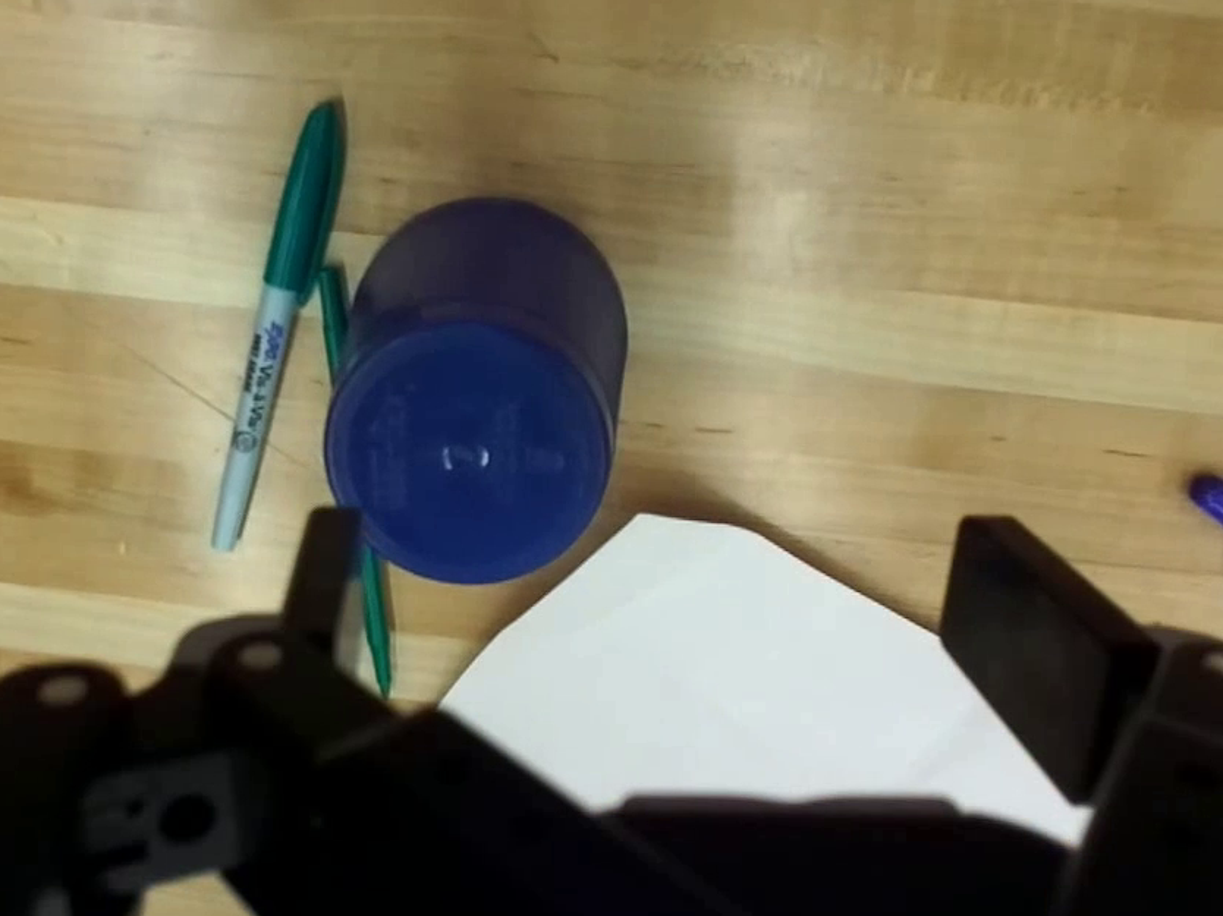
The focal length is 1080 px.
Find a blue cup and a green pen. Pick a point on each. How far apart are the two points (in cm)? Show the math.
Blue cup: at (469, 433), depth ≈ 22.3 cm
Green pen: at (314, 183), depth ≈ 29.6 cm
Offset in the image plane ≈ 8.1 cm
Depth offset = 29.6 - 22.3 = 7.3 cm
Distance = √(offset in the image plane² + depth offset²) = √(8.1² + 7.3²) = 10.9 cm
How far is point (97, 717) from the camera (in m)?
0.101
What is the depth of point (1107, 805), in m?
0.087
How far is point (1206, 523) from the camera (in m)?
0.321
